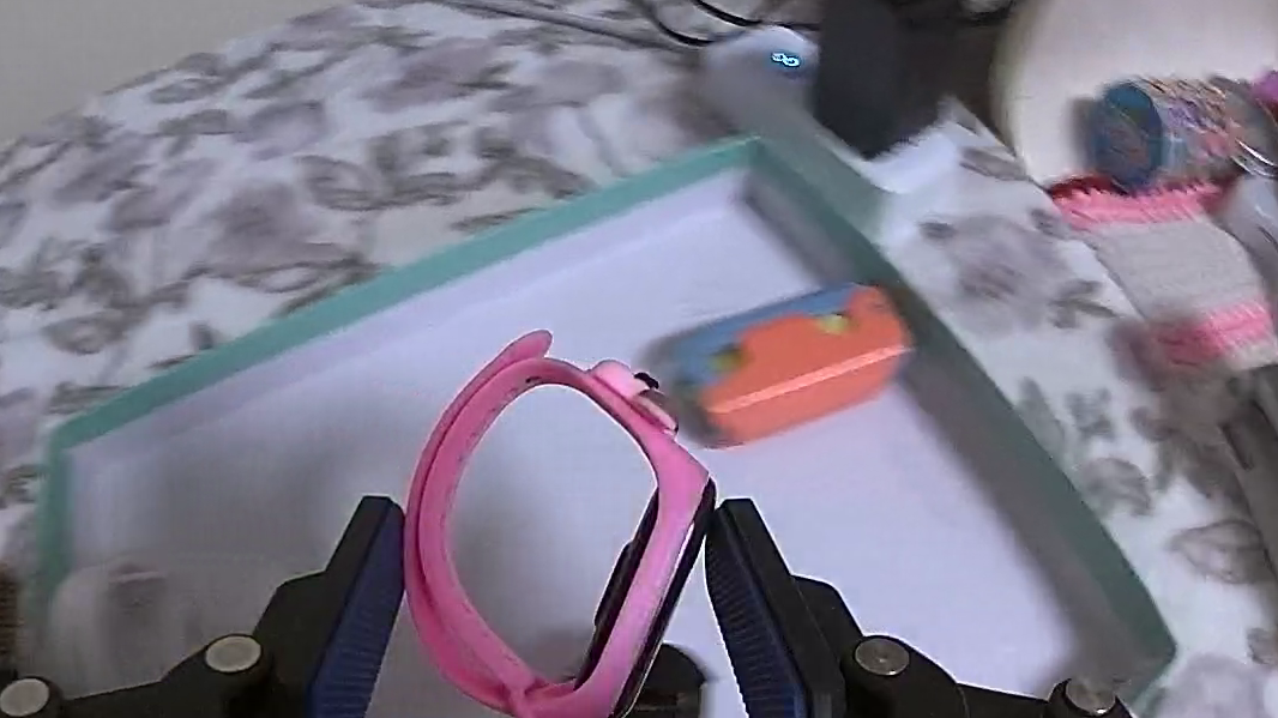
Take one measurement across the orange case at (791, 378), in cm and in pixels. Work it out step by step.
True span ~ 3.8 cm
Edge pixels: (767, 306), (806, 423)
Span in pixels = sqrt((806 - 767)**2 + (423 - 306)**2) = 123 px
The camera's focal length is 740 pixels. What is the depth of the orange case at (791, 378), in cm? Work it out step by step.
Depth = focal length * true span / span in pixels = 740 * 3.8 / 123 = 22.9 cm
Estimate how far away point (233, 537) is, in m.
0.224
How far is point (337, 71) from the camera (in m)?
0.397
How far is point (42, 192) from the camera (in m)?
0.384
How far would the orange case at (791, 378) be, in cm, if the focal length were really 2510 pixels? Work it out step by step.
Depth = focal length * true span / span in pixels = 2510 * 3.8 / 123 = 77.5 cm
